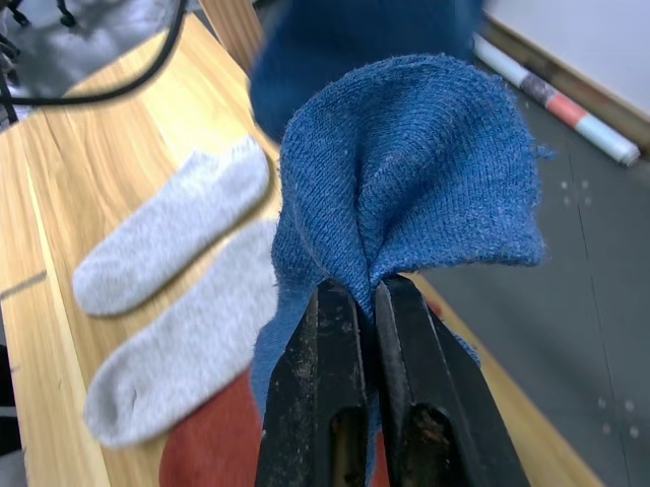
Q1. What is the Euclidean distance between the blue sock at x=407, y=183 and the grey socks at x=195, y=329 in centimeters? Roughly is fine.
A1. 22

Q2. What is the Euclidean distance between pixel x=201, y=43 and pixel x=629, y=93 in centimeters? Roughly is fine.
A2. 95

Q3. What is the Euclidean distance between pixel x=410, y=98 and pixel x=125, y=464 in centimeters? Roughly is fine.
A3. 27

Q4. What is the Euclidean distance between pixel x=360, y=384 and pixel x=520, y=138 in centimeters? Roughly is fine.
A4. 6

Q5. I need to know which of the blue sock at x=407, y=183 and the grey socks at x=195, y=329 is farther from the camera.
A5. grey socks

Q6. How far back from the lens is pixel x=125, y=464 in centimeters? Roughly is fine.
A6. 25

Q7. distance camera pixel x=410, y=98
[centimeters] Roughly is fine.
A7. 9

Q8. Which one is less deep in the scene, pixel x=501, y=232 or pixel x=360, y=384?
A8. pixel x=360, y=384

